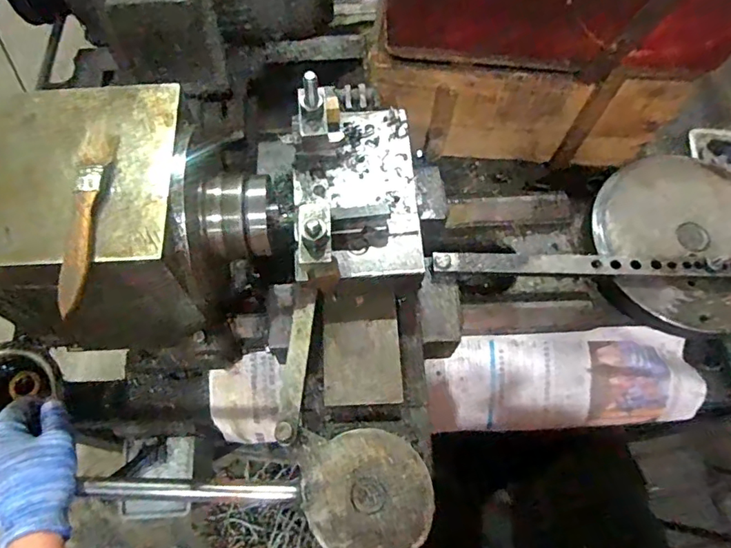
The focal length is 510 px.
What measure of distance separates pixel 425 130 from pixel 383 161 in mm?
205

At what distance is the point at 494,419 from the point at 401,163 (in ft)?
1.01

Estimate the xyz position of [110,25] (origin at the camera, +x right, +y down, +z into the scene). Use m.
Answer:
(-0.269, -0.261, 0.530)

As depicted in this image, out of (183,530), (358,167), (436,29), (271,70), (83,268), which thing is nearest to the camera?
(83,268)

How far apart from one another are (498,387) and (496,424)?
48 millimetres

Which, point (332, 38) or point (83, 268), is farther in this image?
point (332, 38)

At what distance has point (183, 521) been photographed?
117.1 centimetres

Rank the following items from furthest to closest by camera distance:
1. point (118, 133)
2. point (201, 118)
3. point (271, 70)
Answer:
point (271, 70)
point (201, 118)
point (118, 133)

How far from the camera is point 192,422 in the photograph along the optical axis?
622 mm

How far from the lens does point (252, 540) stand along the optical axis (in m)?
1.13

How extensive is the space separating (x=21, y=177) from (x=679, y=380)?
66.0 cm

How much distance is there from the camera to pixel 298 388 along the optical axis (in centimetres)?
42.5

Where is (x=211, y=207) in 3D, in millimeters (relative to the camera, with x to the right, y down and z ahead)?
(-124, -53, 406)

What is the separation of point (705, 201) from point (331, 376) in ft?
1.36

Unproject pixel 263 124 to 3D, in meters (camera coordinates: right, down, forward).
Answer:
(-0.156, -0.226, 0.774)

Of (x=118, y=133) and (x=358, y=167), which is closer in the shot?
(x=118, y=133)

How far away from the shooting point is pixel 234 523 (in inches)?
45.53

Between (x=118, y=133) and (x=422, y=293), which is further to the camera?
(x=422, y=293)

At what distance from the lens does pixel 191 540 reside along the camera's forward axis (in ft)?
3.77

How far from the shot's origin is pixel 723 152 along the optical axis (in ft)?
2.37

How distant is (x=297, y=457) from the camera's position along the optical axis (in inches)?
16.06

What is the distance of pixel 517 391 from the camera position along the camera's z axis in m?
0.58

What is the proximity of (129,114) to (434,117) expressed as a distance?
0.39 meters
